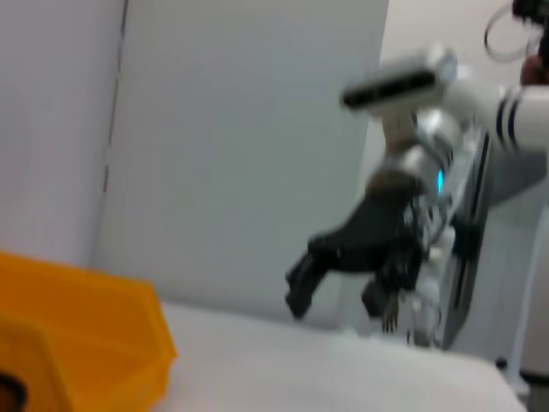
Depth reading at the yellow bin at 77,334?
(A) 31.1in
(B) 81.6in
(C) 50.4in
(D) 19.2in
(D)
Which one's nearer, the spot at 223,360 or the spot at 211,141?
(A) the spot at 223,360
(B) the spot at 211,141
(A)
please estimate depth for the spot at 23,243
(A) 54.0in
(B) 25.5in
(B)
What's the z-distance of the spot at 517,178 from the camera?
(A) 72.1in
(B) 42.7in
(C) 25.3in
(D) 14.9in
(A)
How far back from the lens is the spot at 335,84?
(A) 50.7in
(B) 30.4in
(B)
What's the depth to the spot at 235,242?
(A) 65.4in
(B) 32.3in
(B)
